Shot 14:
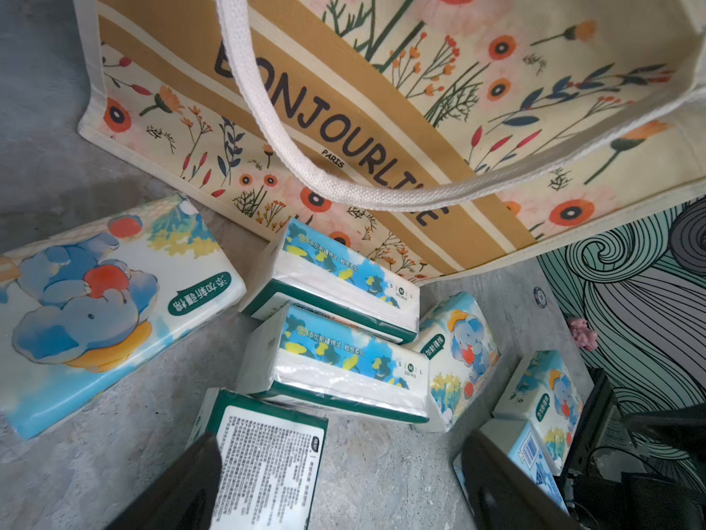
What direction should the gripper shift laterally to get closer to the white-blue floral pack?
left

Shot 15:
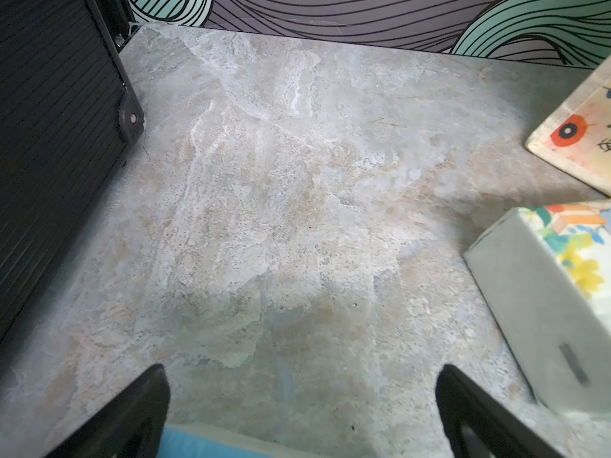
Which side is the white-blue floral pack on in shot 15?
right

